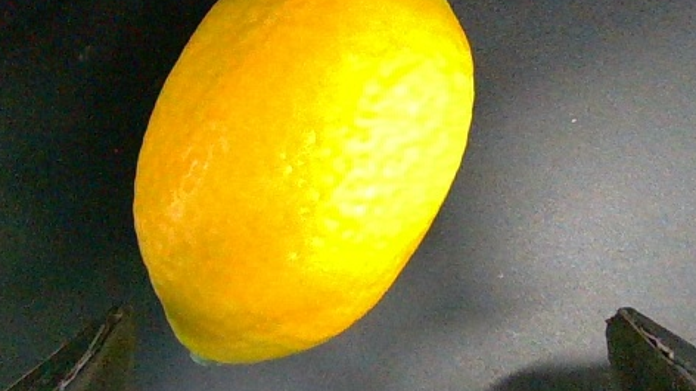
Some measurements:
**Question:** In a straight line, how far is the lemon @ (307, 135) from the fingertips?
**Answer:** 36 mm

